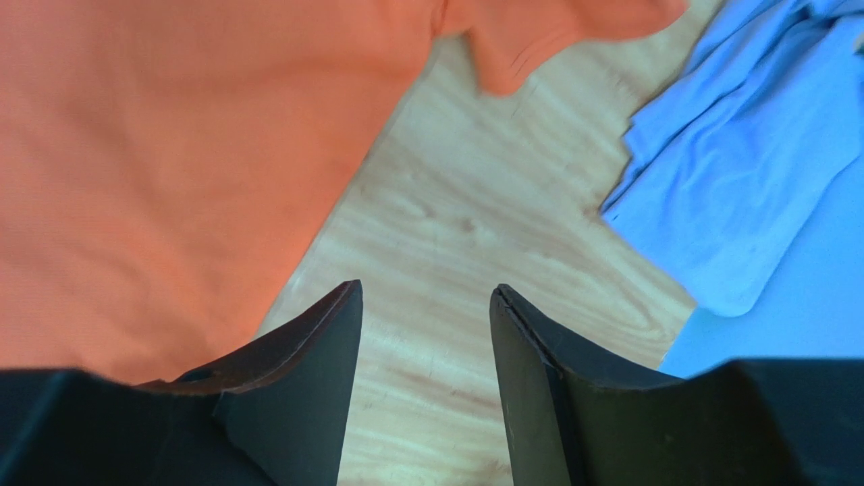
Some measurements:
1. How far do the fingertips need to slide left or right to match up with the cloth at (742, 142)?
Roughly 23.2 centimeters to the right.
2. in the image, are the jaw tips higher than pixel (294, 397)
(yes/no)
Yes.
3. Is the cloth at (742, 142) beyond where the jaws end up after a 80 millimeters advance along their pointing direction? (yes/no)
Yes.
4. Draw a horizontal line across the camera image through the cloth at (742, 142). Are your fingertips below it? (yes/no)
Yes.
